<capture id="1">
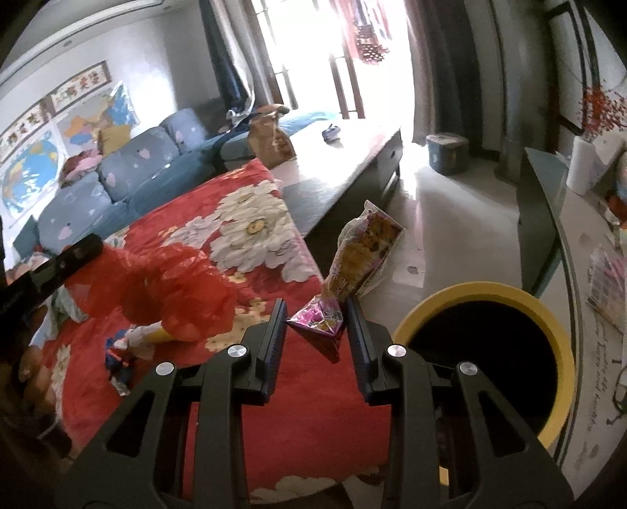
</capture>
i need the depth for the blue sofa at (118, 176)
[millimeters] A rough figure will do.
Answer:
Looks like 1818 millimeters.
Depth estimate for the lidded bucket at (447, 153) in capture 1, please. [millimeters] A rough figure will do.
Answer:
About 1381 millimeters from the camera.
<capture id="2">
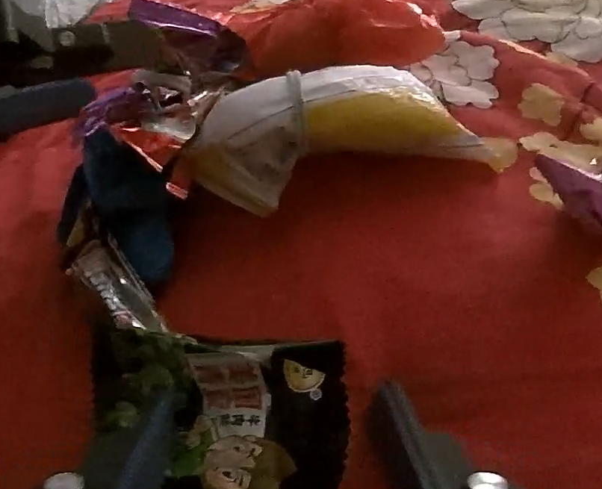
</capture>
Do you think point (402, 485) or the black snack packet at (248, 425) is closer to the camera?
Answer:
point (402, 485)
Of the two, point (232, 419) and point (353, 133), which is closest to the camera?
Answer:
I'd say point (232, 419).
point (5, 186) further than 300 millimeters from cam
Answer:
no
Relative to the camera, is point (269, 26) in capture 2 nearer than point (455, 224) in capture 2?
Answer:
no
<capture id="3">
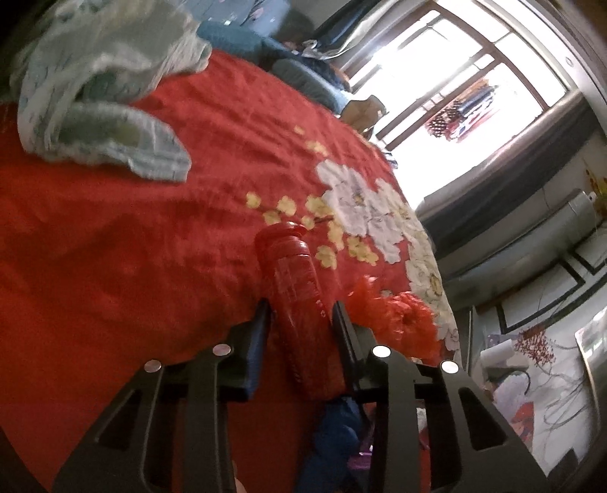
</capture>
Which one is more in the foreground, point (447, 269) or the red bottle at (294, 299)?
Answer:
The red bottle at (294, 299).
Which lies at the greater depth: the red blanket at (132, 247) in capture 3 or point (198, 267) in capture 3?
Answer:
The more distant is point (198, 267) in capture 3.
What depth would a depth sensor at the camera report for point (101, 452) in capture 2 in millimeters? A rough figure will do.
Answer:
About 80 millimeters.
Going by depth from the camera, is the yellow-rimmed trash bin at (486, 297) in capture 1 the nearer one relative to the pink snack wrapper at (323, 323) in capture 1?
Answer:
no
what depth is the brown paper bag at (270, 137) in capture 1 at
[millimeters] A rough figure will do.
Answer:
That's 1007 millimeters.
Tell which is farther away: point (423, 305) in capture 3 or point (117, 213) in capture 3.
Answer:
Point (423, 305) in capture 3, it's more distant.
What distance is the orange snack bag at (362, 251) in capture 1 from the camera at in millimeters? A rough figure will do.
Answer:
Its depth is about 125 millimeters.
